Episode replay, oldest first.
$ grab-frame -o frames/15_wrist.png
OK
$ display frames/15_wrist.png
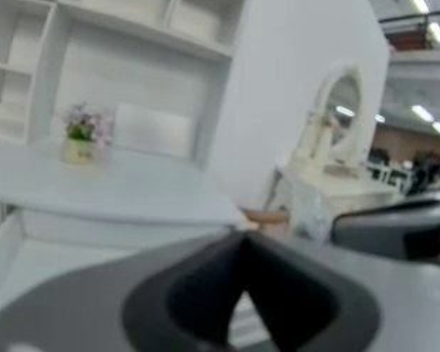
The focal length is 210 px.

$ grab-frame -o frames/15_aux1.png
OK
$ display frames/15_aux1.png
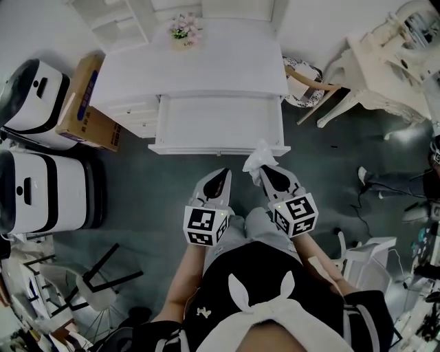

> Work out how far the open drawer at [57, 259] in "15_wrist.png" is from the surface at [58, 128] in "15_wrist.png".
61.2 cm
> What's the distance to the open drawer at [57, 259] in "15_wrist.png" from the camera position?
43.2 cm
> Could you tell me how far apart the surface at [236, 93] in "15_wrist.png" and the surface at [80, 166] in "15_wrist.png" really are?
78.8 cm
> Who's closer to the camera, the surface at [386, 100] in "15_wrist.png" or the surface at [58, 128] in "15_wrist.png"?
The surface at [58, 128] in "15_wrist.png"
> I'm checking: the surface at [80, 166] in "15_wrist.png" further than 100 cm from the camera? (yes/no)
No
